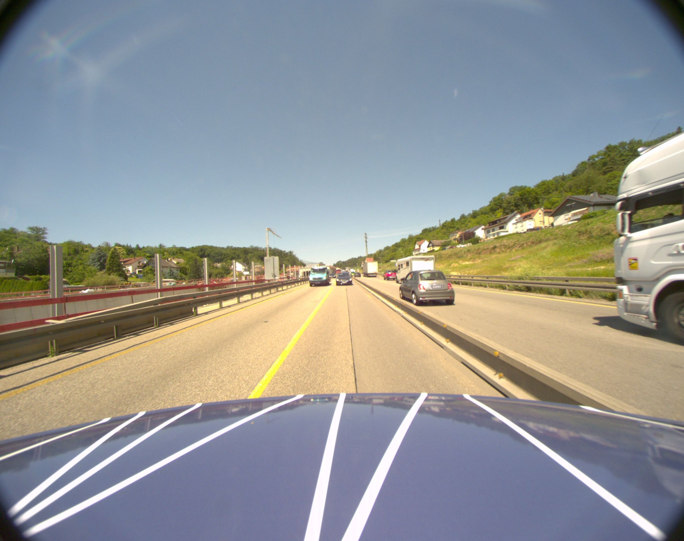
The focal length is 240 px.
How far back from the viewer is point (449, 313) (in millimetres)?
8761

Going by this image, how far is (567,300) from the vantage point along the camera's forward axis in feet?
34.6

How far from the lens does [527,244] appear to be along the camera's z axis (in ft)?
176

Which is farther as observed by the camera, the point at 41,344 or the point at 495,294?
the point at 495,294

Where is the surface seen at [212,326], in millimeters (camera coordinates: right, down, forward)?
(-4427, 1785, 8137)

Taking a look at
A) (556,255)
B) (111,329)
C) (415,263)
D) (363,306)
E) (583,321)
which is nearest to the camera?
(111,329)

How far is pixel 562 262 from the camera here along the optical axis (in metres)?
23.7

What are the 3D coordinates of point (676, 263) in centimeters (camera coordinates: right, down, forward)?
(589, -18, 425)

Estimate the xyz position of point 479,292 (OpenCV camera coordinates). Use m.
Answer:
(8.83, 1.25, 15.60)

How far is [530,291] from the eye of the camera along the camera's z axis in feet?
42.9

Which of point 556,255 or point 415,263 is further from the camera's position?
point 556,255

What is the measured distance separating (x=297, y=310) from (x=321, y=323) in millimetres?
3199

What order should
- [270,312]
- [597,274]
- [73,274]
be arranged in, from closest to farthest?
[270,312]
[597,274]
[73,274]

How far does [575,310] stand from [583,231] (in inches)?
1452

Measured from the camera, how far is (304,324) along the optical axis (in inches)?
304

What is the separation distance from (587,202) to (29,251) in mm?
161242

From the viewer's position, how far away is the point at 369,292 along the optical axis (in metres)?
17.3

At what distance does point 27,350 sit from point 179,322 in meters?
4.60

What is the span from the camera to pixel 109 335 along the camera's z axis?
20.8 ft

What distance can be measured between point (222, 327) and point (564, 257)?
36.1m

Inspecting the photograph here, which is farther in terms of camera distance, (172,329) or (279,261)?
(279,261)

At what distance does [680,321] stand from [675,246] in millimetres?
1323

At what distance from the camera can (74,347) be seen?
18.2 ft
